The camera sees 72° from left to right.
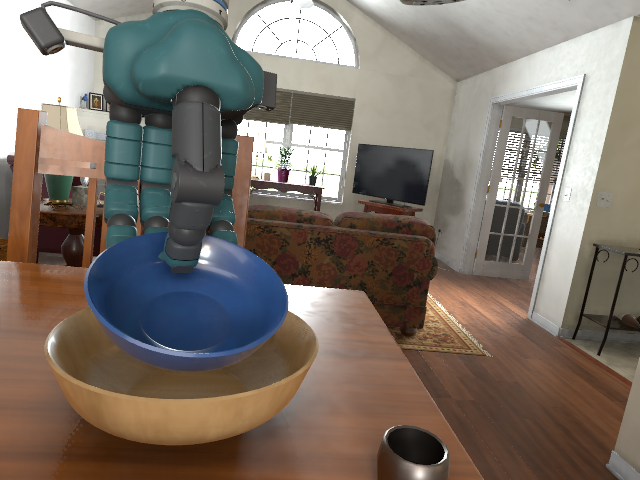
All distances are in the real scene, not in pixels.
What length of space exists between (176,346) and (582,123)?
4.03 metres

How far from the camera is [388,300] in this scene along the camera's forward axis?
3.04m

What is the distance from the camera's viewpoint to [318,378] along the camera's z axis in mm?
419

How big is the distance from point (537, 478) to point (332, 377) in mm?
1879

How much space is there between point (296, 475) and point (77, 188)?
125.55 inches

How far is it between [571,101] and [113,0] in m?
6.24

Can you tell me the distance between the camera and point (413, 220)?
3124 mm

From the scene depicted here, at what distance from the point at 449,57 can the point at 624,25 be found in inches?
98.90

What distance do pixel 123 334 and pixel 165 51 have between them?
19.2cm

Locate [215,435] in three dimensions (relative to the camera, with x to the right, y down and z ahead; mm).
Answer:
(-66, 123, 276)

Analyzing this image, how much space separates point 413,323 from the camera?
3081mm

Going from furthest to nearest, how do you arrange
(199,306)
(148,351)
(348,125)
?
(348,125) > (199,306) > (148,351)

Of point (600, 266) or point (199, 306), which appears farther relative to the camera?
point (600, 266)

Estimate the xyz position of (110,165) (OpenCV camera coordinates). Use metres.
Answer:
(-0.177, -0.063, 0.369)

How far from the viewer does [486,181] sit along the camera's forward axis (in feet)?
17.02

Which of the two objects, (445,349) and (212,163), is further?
(445,349)

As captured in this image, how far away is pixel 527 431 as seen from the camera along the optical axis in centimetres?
216.5

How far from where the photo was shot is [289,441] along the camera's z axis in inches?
12.69

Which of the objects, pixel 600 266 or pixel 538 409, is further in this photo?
pixel 600 266

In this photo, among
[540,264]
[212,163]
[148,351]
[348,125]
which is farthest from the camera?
[348,125]

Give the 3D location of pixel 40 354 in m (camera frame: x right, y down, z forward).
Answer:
(-0.257, 0.105, 0.402)

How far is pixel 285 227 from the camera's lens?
2895mm

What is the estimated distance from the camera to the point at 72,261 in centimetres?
303.9
